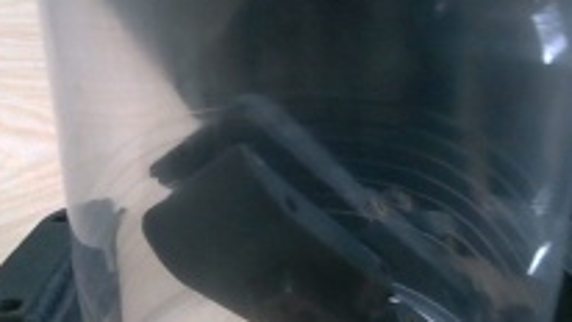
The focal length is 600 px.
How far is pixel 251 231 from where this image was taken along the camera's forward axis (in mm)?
68

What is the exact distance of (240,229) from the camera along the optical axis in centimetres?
6.8

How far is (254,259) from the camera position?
0.227 ft

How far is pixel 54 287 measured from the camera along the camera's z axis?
73 mm

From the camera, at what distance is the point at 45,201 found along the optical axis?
28.1 cm

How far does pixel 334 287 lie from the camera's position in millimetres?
68

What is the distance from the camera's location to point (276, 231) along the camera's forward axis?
2.66 inches
